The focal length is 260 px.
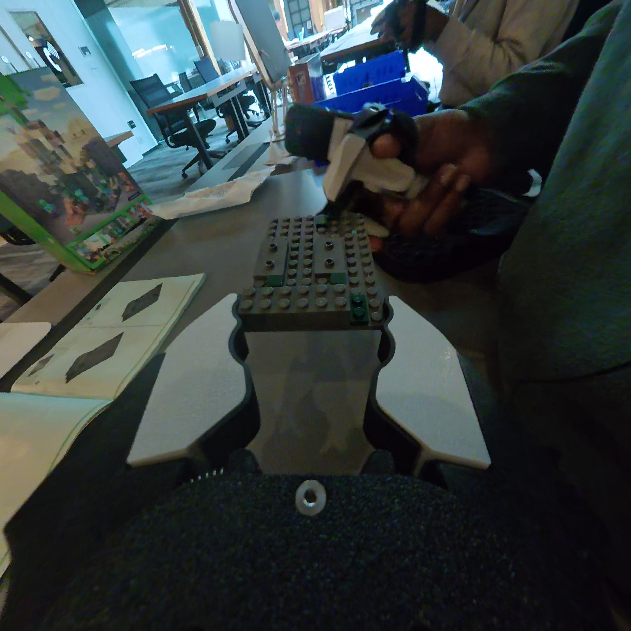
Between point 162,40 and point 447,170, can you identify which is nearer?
point 447,170

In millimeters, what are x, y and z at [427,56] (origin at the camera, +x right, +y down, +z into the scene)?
(475, -1098, 1120)

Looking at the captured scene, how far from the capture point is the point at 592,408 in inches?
4.62

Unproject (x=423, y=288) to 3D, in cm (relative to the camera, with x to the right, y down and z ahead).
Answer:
(11.4, -2.8, 27.8)

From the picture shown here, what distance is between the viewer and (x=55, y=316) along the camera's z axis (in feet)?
1.387

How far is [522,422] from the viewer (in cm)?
15.1

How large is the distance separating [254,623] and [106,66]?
281.00 inches

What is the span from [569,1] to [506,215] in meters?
0.737

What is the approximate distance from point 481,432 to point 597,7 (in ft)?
3.390

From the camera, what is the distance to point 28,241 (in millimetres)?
1895

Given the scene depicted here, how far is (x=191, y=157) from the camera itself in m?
4.169

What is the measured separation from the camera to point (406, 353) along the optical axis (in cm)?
9.0

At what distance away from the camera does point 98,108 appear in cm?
441.0

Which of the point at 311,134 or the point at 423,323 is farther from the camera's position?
the point at 311,134

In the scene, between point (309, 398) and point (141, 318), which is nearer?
point (309, 398)

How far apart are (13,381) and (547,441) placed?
21.37 inches

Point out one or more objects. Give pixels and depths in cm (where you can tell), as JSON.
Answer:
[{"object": "grey studded Lego plate", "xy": [307, 259], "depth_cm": 14.2}, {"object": "Lego box", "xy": [68, 191], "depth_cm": 45.4}, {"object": "crumpled paper bag", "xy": [218, 194]}, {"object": "open instruction booklet", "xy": [112, 327], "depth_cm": 35.9}]

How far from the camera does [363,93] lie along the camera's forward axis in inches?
28.37
